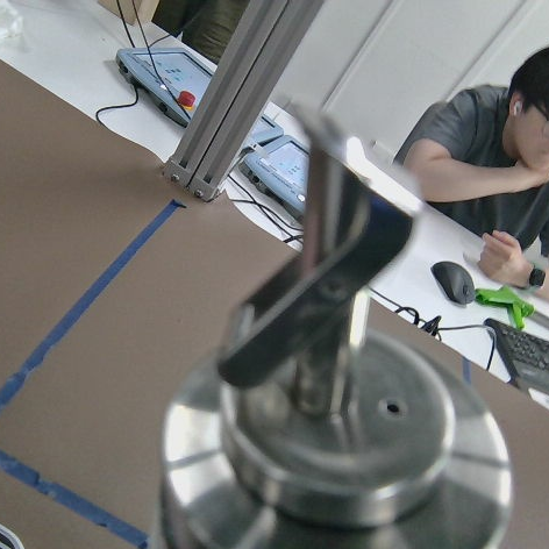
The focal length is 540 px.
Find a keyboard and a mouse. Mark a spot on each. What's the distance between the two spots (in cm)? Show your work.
Keyboard: pixel (543, 365), depth ≈ 94.9 cm
Mouse: pixel (453, 278), depth ≈ 101.6 cm
Gap in the image plane ≈ 20.5 cm
Depth gap = 101.6 - 94.9 = 6.7 cm
Straight-line distance = sqrt(gap in the image plane^2 + depth gap^2) = sqrt(20.5^2 + 6.7^2) = 21.6 cm
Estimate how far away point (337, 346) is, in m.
0.14
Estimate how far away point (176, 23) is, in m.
1.51
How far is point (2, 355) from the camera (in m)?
0.38
